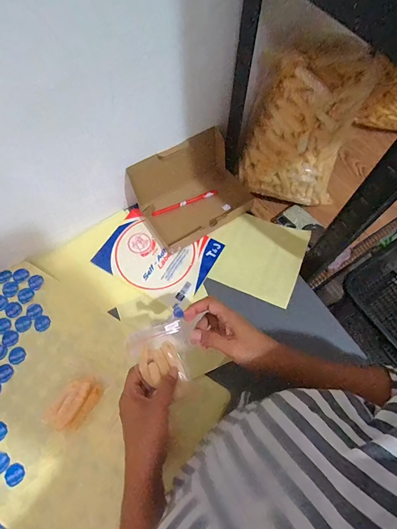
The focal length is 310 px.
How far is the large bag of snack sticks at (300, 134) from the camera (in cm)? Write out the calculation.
Opposite edges: (339, 42), (276, 199)
Actual span: about 29.4 cm
Span in the image = sqrt((339 - 276)^2 + (199 - 42)^2) = 169 px
Depth = focal length * actual span / span in the image = 310 * 29.4 / 169 = 53.9 cm
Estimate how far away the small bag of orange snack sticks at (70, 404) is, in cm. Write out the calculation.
Opposite edges: (96, 379), (55, 429)
Actual span: about 10.0 cm
Span in the image = sqrt((96 - 55)^2 + (429 - 379)^2) = 65 px
Depth = focal length * actual span / span in the image = 310 * 10.0 / 65 = 47.7 cm
